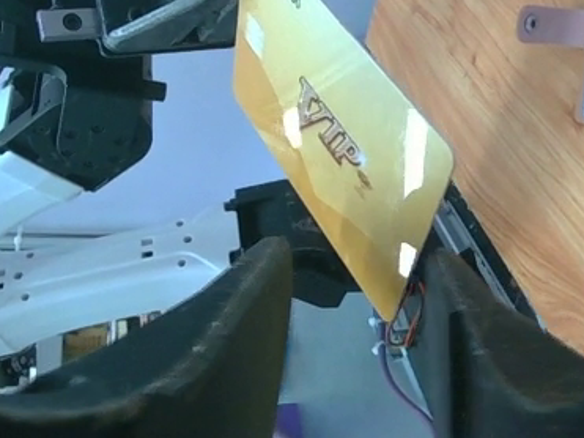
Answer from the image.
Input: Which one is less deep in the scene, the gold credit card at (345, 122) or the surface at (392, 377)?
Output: the gold credit card at (345, 122)
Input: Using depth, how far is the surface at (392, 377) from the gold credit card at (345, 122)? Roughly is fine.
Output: around 47 centimeters
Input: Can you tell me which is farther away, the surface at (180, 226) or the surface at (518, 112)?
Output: the surface at (180, 226)
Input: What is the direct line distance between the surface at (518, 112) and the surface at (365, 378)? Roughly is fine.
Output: around 34 centimeters
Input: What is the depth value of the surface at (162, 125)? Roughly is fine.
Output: around 80 centimeters
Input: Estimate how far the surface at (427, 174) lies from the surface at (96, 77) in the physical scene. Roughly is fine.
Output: around 25 centimeters
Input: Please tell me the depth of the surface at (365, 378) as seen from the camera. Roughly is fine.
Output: around 67 centimeters
